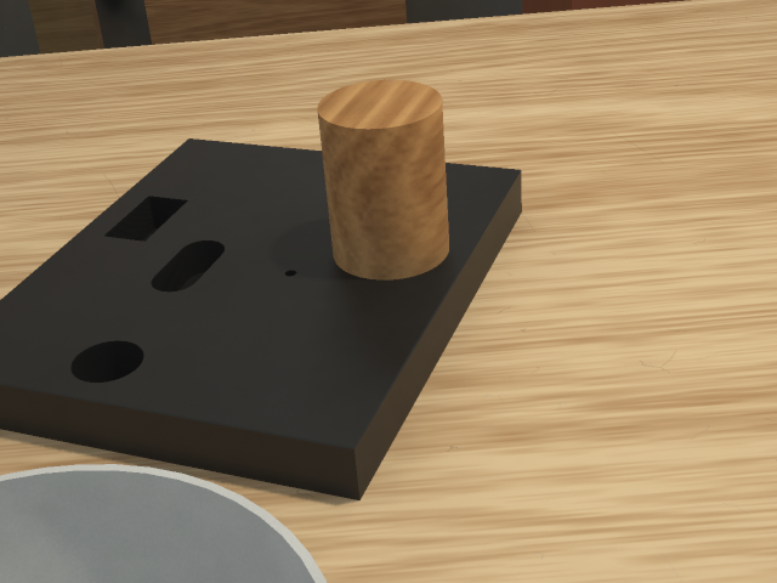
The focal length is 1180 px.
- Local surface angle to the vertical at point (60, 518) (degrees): 12
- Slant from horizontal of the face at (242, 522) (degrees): 84
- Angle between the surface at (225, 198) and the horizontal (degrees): 0
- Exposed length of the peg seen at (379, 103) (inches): 2.4
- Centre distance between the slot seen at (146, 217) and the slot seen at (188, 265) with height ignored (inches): 2.0
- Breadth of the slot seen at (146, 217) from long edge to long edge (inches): 0.8
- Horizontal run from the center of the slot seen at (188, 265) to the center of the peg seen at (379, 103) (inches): 3.2
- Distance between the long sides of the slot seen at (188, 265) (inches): 0.7
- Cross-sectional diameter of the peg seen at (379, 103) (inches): 1.8
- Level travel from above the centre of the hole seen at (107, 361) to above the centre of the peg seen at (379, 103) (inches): 4.7
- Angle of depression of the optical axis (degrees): 32
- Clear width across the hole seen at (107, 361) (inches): 1.0
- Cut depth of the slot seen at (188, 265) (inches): 0.6
